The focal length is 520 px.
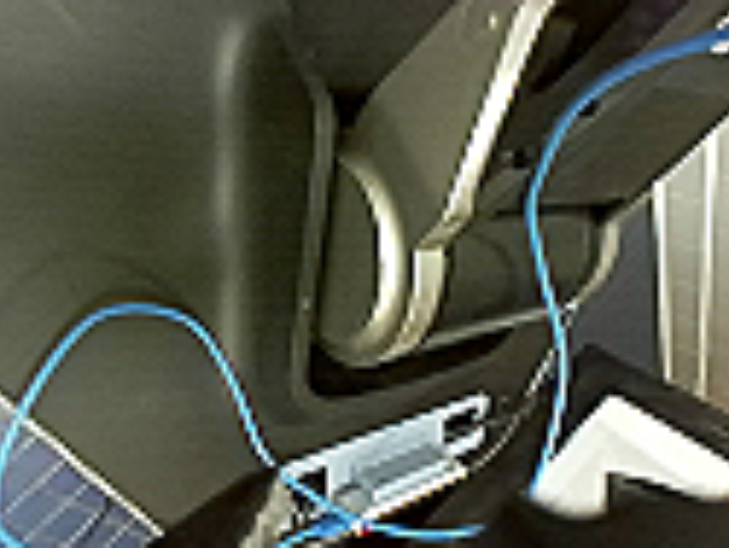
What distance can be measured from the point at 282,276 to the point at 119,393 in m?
0.10

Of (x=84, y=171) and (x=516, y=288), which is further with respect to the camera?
(x=516, y=288)

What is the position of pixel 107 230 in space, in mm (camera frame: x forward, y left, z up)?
(240, 121, 21)

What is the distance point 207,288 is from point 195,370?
48mm

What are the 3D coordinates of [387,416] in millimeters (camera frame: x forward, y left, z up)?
(398, -17, -109)

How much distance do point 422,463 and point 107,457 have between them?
0.754 feet

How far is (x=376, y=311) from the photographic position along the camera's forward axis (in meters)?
0.25

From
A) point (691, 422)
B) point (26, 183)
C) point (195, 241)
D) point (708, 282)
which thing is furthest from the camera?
point (708, 282)

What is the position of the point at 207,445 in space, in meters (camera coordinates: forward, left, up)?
(0.305, 0.094, -0.103)

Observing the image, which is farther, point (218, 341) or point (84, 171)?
point (218, 341)

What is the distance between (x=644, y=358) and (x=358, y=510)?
1.60 m

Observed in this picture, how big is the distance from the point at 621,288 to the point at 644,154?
4.127 feet

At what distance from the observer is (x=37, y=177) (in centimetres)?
21.9

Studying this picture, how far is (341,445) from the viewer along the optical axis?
0.37m

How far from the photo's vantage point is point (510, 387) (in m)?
0.49

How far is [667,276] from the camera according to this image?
147.0 cm

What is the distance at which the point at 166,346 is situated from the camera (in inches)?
10.67

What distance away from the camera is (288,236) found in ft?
0.88

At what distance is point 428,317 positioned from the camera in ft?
0.84

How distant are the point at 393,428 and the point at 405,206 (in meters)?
0.22

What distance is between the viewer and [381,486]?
1.230 feet

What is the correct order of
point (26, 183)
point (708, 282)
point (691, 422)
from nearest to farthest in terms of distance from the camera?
1. point (26, 183)
2. point (691, 422)
3. point (708, 282)

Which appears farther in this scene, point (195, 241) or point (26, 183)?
point (195, 241)
